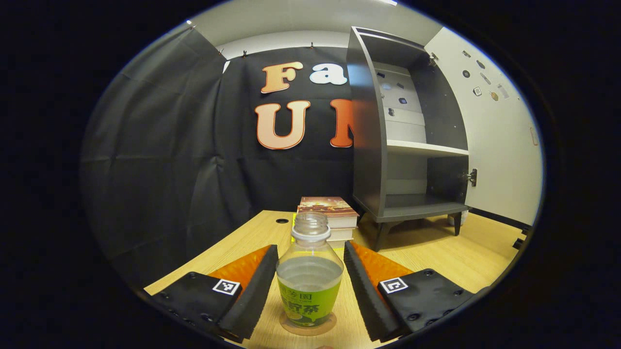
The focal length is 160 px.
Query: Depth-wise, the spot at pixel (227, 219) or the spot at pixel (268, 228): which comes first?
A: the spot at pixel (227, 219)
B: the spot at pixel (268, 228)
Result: B
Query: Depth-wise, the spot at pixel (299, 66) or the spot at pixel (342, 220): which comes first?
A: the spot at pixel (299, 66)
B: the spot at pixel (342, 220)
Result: B
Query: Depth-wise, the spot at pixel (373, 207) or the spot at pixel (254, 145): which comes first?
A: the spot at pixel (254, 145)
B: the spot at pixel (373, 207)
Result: B
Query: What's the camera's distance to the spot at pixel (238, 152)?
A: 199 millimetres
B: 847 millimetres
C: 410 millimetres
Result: B
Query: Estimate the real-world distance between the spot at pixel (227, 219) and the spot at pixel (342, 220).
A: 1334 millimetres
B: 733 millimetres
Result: B
